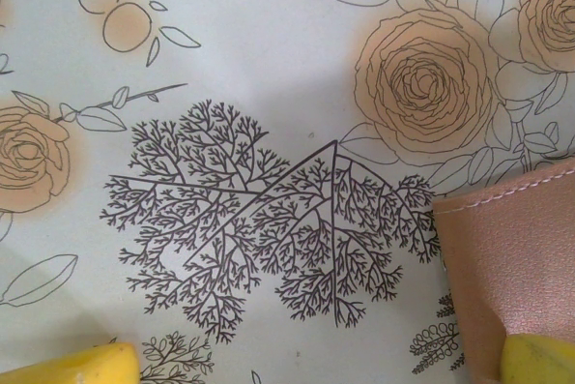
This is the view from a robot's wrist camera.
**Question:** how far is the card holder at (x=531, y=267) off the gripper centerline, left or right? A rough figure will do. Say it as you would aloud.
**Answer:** Fifty-three millimetres right

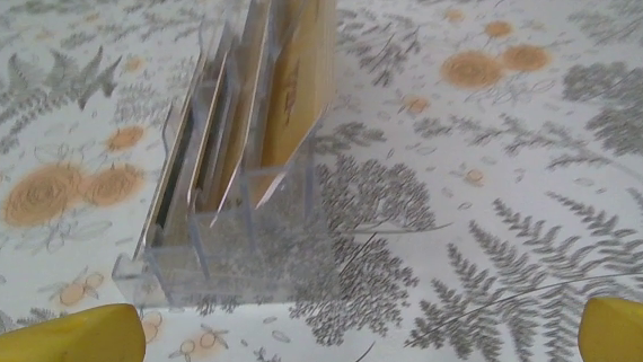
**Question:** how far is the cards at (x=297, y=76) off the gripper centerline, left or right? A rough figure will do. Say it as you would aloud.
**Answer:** Twenty-two millimetres left

